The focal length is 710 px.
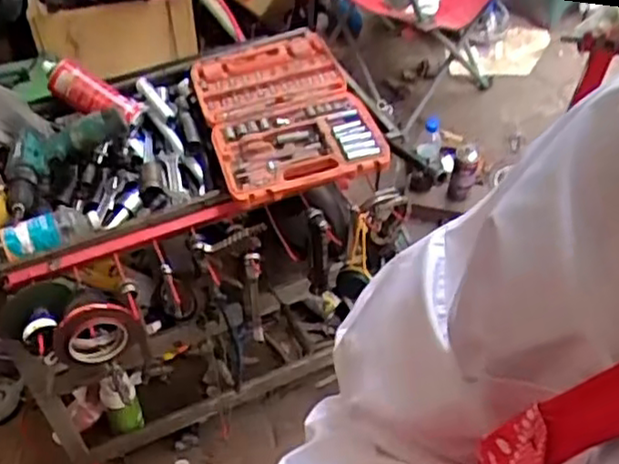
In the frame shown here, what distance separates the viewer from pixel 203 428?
5.114 feet

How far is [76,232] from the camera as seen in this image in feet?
3.28

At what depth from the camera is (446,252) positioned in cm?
34.5

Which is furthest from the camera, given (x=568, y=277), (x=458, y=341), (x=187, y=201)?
(x=187, y=201)

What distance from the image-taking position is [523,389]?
0.26 metres

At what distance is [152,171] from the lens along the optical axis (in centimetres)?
109.6

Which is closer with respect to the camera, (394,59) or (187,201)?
(187,201)

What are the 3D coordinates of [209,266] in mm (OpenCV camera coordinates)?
(-146, 50, 1034)

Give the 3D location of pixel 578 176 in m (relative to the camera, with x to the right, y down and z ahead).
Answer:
(0.087, -0.018, 0.234)

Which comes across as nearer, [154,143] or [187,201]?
[187,201]

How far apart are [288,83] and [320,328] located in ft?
2.31

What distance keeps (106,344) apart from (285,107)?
0.46m

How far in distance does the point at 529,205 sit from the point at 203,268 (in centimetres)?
82.8

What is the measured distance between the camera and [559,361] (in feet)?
0.81

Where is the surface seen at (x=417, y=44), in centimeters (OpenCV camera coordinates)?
(34.5, -60.3, 229.3)

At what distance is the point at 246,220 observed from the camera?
115.4cm

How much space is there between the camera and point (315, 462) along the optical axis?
383mm

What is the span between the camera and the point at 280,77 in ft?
3.84

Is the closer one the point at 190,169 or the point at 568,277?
the point at 568,277

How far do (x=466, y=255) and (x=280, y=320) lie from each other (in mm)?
1284

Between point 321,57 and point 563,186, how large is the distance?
3.406ft

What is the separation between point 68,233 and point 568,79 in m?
1.88

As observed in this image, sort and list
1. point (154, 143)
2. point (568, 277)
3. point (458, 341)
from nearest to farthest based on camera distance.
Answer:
point (568, 277) < point (458, 341) < point (154, 143)
